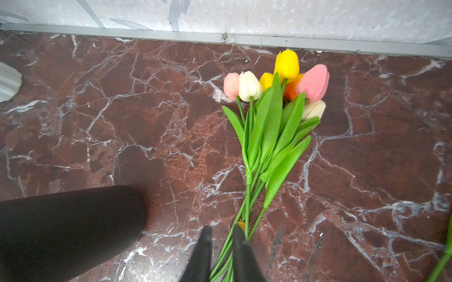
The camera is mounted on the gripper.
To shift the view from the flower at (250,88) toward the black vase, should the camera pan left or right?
Left.
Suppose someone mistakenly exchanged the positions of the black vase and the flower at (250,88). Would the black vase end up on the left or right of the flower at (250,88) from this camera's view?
Right.
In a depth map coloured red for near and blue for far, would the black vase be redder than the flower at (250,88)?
Yes.
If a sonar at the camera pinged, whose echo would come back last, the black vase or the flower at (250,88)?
The flower.
